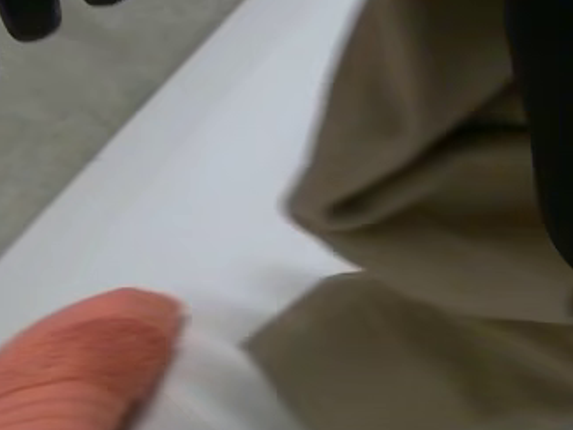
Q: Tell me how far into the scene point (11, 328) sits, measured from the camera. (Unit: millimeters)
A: 425mm.
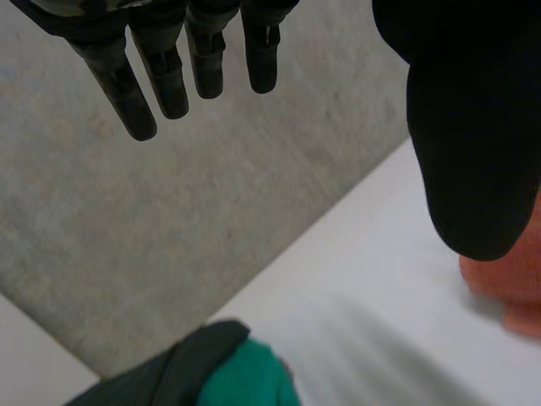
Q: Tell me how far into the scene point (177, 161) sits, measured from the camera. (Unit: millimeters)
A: 619mm.
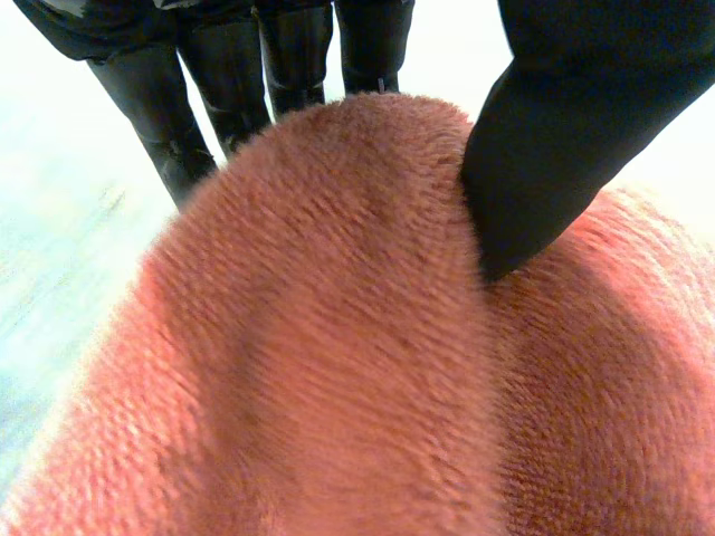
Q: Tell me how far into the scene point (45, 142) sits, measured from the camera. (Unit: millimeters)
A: 479mm.
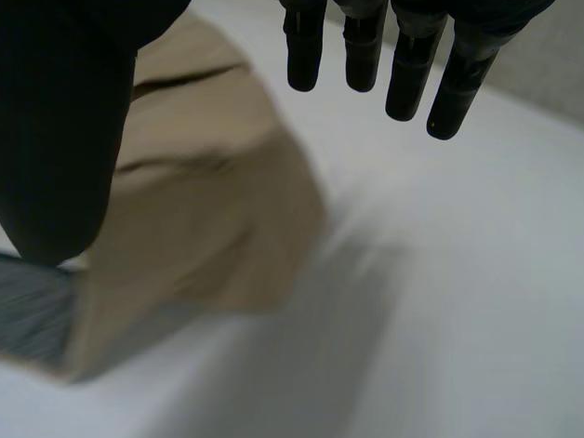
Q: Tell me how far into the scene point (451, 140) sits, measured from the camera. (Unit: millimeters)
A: 403mm.
